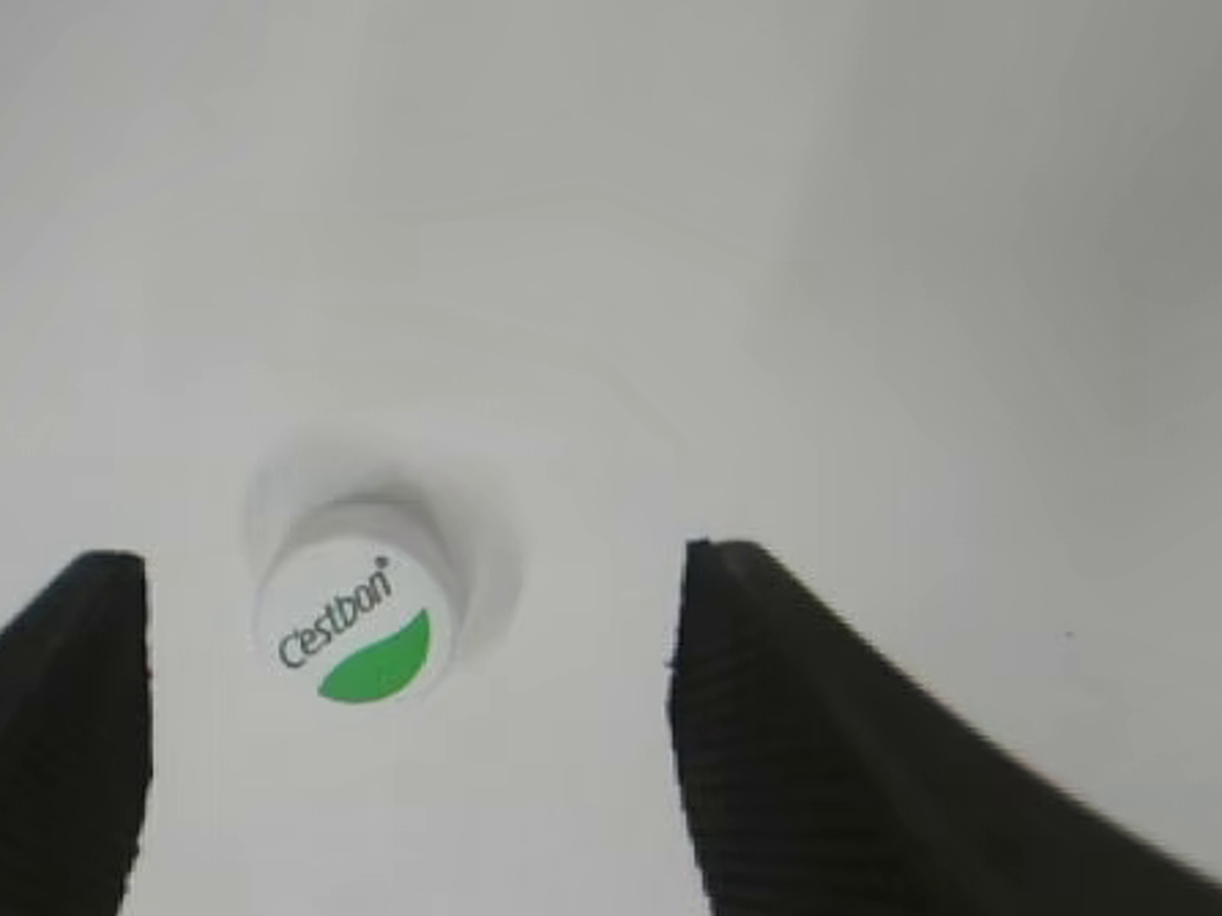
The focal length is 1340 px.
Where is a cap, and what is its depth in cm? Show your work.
Pixel: (408, 663)
Edge pixels: (258, 604), (460, 604)
Span in pixels = 460 - 258 = 202 px
True span ≈ 3.0 cm
Depth = focal length · true span / span in pixels = 1340 · 3.0 / 202 = 19.9 cm
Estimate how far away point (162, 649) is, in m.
0.214
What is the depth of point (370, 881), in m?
0.219
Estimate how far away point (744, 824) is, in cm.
10.0
